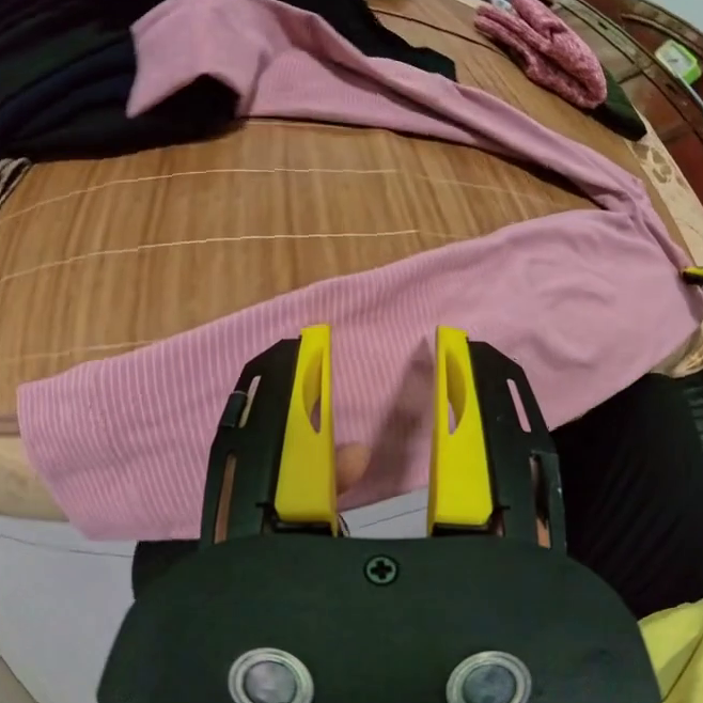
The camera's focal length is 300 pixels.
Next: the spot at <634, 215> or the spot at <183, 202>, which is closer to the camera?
the spot at <183, 202>
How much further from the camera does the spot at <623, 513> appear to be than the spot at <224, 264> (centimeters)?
roughly 3.9 centimeters
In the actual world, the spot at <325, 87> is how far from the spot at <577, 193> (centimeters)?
roughly 51.5 centimeters
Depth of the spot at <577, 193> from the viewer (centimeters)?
roughly 44.3 centimeters
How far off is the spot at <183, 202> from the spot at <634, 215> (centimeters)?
roughly 85.7 centimeters
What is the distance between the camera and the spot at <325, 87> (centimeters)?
roughly 32.0 centimeters
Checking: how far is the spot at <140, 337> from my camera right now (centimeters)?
roughly 22.0 centimeters
